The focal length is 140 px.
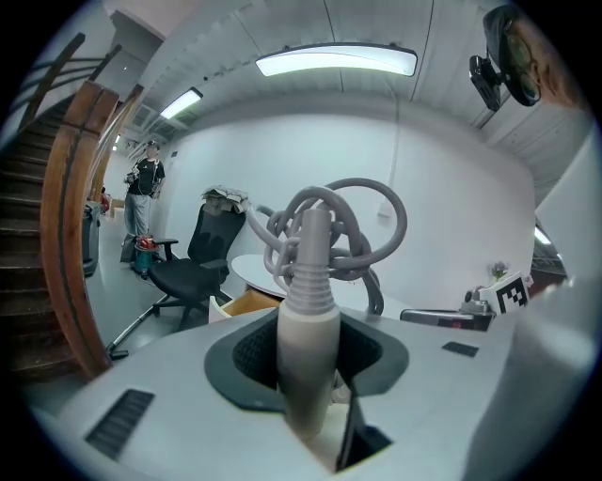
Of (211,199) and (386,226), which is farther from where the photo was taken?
(211,199)

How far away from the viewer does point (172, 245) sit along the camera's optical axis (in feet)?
5.714

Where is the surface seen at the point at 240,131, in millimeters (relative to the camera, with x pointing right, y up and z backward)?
(-734, 1299, -1396)

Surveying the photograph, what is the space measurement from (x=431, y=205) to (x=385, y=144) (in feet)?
2.012

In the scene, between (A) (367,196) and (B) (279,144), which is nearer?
(A) (367,196)

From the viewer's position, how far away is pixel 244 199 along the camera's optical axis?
1138 mm

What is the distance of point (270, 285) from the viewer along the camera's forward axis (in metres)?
0.586

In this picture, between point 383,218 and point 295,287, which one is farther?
point 383,218

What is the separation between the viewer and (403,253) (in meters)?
0.890

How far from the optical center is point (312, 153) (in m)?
1.119

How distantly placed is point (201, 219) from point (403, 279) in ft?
5.789

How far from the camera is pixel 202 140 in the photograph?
164.3 centimetres

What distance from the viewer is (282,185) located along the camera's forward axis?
1193 mm

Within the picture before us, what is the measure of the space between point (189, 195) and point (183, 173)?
20.81 inches

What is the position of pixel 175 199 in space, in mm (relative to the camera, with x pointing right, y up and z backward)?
(-1996, 628, -1774)

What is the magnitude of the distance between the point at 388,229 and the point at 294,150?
103.7cm

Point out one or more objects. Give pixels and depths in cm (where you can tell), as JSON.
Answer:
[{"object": "cord coil", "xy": [335, 224]}, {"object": "handle", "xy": [308, 348], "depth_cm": 6.7}]

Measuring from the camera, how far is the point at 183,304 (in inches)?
35.52
